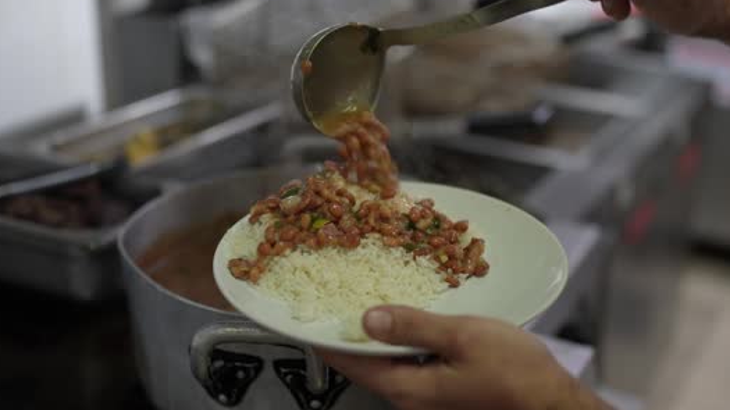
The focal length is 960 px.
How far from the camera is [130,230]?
104cm

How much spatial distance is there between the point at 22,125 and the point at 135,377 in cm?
88

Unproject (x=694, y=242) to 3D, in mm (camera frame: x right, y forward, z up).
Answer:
(1203, 3461, -138)

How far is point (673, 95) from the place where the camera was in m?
2.32

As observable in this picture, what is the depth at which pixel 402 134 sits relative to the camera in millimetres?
1553

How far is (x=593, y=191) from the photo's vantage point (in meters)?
1.79

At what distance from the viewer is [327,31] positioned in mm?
963

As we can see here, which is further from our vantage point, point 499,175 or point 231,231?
point 499,175

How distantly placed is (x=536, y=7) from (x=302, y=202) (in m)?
0.31

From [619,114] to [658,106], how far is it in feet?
0.50

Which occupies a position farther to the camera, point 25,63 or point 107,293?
point 25,63

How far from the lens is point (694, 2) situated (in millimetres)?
1145

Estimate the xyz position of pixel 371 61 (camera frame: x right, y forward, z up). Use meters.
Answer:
(0.01, 1.02, 0.15)

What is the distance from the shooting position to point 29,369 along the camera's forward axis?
1.14 m

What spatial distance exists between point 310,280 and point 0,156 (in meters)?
0.79

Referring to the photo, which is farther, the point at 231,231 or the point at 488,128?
the point at 488,128

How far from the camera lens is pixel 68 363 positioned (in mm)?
1151

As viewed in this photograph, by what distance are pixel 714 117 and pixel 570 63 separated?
0.84 meters

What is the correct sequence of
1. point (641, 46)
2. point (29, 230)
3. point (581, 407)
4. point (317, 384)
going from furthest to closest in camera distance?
point (641, 46)
point (29, 230)
point (317, 384)
point (581, 407)

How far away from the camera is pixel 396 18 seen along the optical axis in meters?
1.85

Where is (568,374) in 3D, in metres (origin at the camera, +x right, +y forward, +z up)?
(0.16, 0.76, -0.14)

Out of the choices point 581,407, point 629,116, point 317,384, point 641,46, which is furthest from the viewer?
point 641,46

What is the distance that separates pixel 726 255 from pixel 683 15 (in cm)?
247
